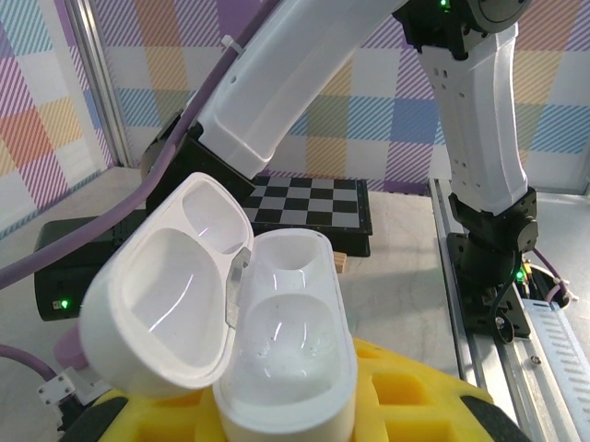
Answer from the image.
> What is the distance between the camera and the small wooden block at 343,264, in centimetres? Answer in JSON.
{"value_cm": 51.4}
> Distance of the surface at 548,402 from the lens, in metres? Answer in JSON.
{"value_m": 0.346}
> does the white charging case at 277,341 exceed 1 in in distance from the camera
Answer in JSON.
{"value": true}
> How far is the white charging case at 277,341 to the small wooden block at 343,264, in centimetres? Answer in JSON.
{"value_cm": 46.3}
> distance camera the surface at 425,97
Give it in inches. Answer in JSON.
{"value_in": 27.0}
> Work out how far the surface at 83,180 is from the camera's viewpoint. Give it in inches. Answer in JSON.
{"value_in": 32.0}
